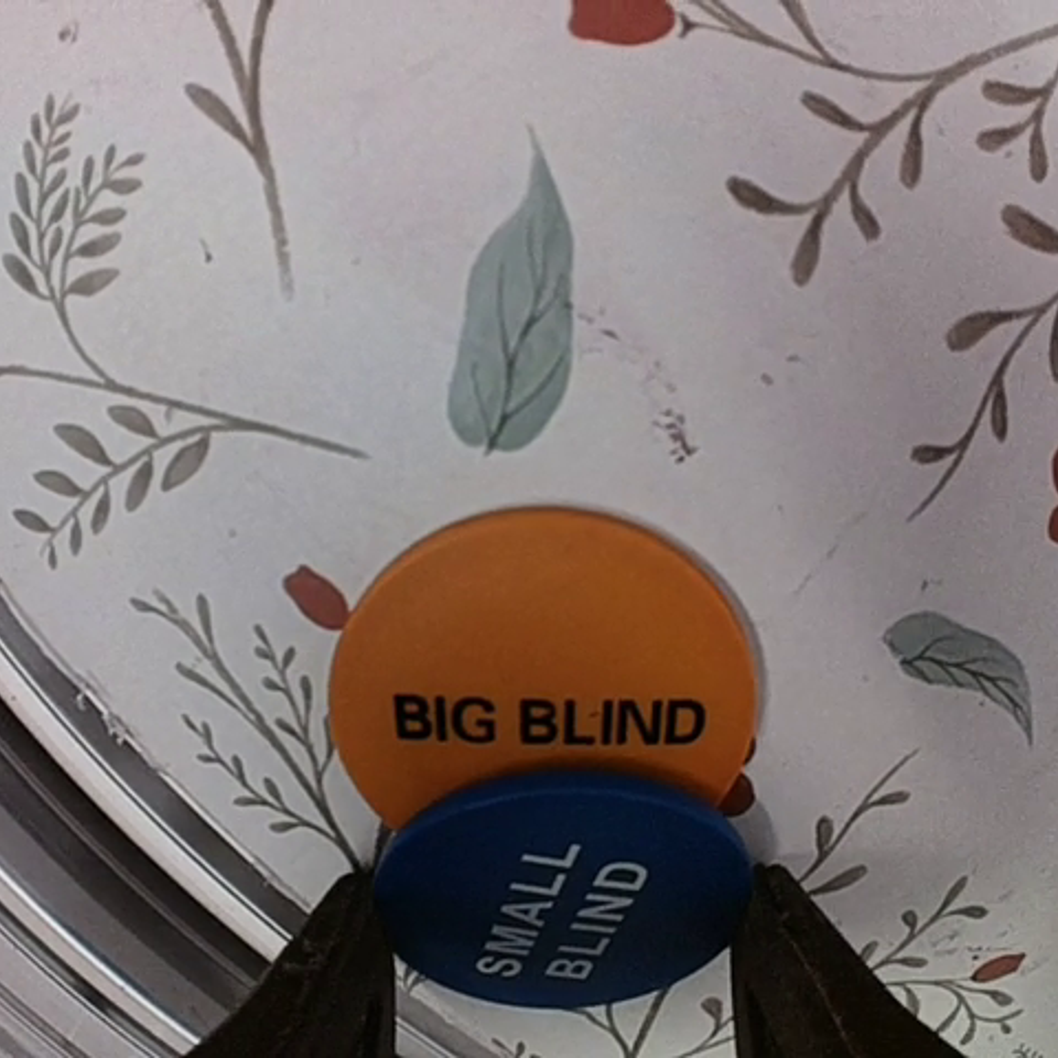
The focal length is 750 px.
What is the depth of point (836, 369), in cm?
7.3
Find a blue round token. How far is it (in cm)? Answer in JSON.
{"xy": [563, 891], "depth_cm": 8.3}
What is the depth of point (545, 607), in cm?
7.8
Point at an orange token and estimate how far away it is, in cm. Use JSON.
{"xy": [543, 638], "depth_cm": 7.9}
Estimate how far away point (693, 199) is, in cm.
6.9
